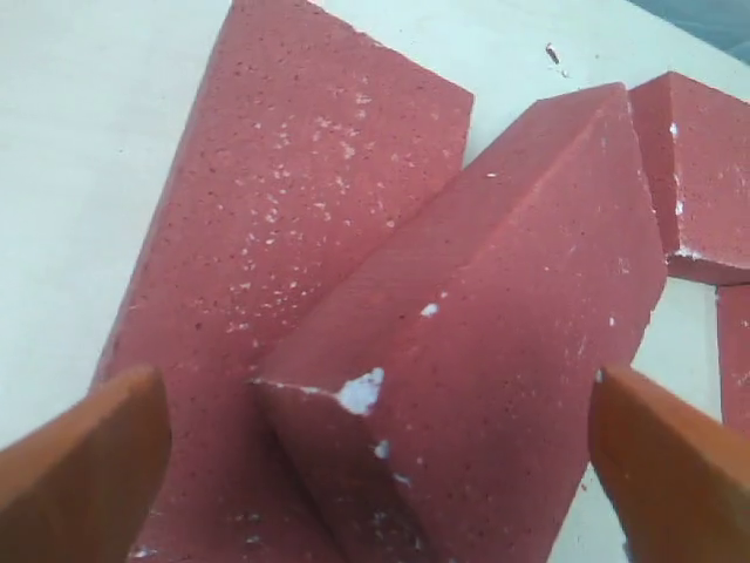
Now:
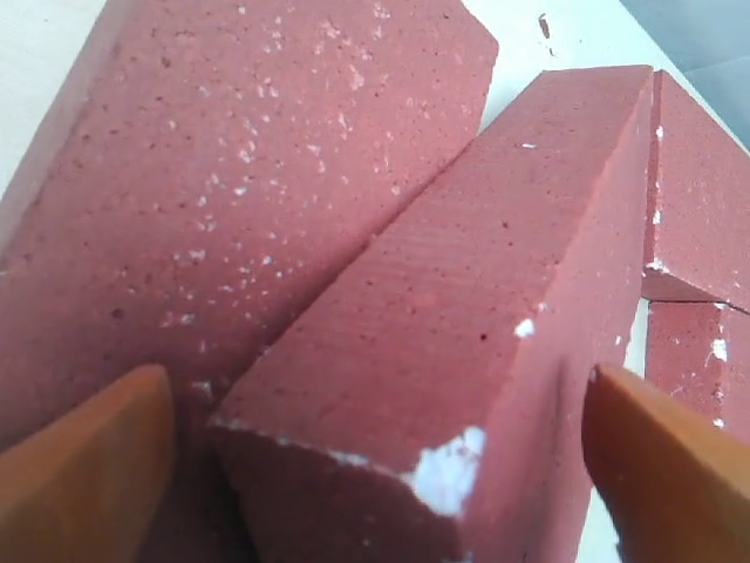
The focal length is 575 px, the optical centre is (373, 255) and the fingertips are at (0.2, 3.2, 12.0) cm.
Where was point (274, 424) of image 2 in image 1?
[277, 376]
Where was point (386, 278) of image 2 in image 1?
[359, 288]
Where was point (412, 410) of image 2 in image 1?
[348, 362]
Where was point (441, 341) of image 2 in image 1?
[377, 323]
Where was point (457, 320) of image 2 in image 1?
[391, 309]
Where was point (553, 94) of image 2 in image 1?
[529, 124]
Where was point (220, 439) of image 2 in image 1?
[253, 390]
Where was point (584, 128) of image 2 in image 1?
[538, 153]
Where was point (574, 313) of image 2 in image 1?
[505, 300]
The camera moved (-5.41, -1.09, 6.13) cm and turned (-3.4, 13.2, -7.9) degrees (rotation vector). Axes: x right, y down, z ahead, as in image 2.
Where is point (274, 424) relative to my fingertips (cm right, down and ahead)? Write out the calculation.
In image 1: (277, 376)
Lens distortion: small
With the camera's turn undone = (277, 376) rotated by (3.4, -13.2, 7.9) degrees = (120, 323)
Parallax in x = 120 − 274 = -154 px
Pixels from centre = 120 − 373 = -253 px
Depth = (focal length × move right − pixels from centre × move ahead) ÷ parallax = (575 × (-5.41) − (-253) × 6.13) ÷ (-154) = (-3110.75 − (-1550.89)) ÷ (-154) = -1559.86 ÷ (-154) = 10.1 cm
Right of the camera = (x − centre x) × depth ÷ focal length = (274 − 373) × 10.1 ÷ 575 = -1.7 cm
Down from the camera = (y − centre y) × depth ÷ focal length = (424 − 255) × 10.1 ÷ 575 = 3.0 cm
Offset = (right, down, depth) − fingertips = (-1.7, 3.0, 10.1) − (0.2, 3.2, 12.0) = (-1.9, -0.2, -1.9) cm
Would the fingertips close on that exact spot? yes
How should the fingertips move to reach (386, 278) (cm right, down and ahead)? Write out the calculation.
In image 1: (359, 288)
Lens distortion: small
With the camera's turn undone = (359, 288) rotated by (3.4, -13.2, 7.9) degrees = (222, 243)
Parallax in x = 222 − 386 = -164 px
Pixels from centre = 222 − 373 = -151 px
Depth = (focal length × move right − pixels from centre × move ahead) ÷ parallax = (575 × (-5.41) − (-151) × 6.13) ÷ (-164) = (-3110.75 − (-925.63)) ÷ (-164) = -2185.12 ÷ (-164) = 13.3 cm
Right of the camera = (x − centre x) × depth ÷ focal length = (386 − 373) × 13.3 ÷ 575 = 0.3 cm
Down from the camera = (y − centre y) × depth ÷ focal length = (278 − 255) × 13.3 ÷ 575 = 0.5 cm
Offset = (right, down, depth) − fingertips = (0.3, 0.5, 13.3) − (0.2, 3.2, 12.0) = (0.1, -2.7, 1.3) cm
Would the fingertips close on that exact spot? no
